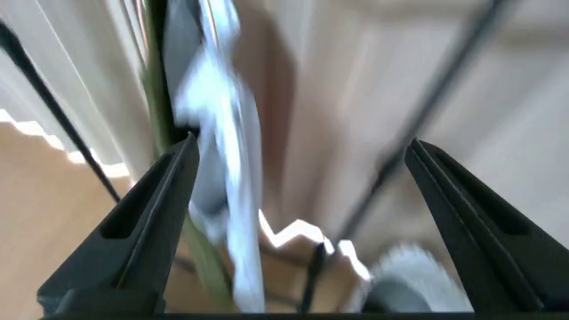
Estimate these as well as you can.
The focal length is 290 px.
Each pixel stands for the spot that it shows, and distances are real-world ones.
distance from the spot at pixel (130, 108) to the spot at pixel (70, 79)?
About 18.6 cm.

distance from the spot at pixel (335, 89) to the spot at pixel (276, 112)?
About 15.6 cm.

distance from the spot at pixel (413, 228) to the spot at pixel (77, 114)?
About 122.7 cm.

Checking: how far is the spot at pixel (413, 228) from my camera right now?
About 91.5 cm.

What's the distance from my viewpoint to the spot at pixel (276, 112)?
About 69.5 cm.

